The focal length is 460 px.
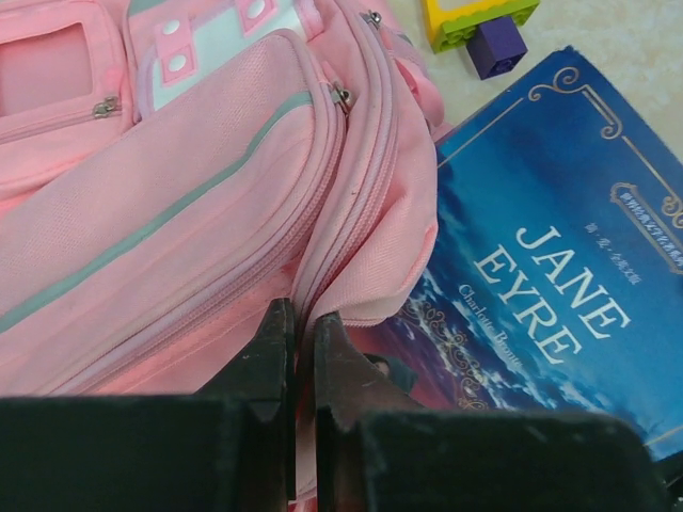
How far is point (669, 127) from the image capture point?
457 mm

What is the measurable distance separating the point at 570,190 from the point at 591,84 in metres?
0.038

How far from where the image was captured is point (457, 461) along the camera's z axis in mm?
32

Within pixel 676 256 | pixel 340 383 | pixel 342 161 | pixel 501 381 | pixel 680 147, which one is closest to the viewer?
pixel 340 383

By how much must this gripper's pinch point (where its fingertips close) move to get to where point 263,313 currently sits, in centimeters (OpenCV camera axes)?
(-1.5, 0.0, 0.6)

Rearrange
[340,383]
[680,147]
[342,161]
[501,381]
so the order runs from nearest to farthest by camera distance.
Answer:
[340,383]
[342,161]
[501,381]
[680,147]

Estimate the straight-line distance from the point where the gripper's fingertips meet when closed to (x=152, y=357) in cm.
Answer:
5.5

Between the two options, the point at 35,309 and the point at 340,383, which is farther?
the point at 35,309

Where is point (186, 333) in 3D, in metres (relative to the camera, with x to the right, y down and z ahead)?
(-0.052, 0.026, 0.150)

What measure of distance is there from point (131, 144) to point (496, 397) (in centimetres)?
19.1

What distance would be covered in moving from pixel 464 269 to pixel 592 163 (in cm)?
6.4

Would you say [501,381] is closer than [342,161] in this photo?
No

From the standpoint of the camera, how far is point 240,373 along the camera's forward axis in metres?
0.088

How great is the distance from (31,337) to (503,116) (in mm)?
204

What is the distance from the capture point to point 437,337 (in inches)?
8.69

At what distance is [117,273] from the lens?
16.1 cm

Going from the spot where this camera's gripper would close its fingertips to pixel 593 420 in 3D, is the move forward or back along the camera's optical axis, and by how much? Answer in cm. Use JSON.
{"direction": "back", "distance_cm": 11.4}

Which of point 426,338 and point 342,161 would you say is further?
point 426,338

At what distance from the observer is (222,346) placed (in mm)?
154

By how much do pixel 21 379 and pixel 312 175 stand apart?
0.432 ft

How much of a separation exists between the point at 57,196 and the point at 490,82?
39.6 cm

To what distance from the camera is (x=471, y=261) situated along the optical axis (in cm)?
20.7

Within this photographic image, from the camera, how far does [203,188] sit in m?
0.161

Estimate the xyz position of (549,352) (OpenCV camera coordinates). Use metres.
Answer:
(0.085, 0.040, 0.196)

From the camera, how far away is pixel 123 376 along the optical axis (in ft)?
0.501

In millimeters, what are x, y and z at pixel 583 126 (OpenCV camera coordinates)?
(89, -48, 176)

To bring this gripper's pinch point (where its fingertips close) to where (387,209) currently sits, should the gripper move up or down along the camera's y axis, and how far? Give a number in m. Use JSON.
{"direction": "up", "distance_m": 0.034}
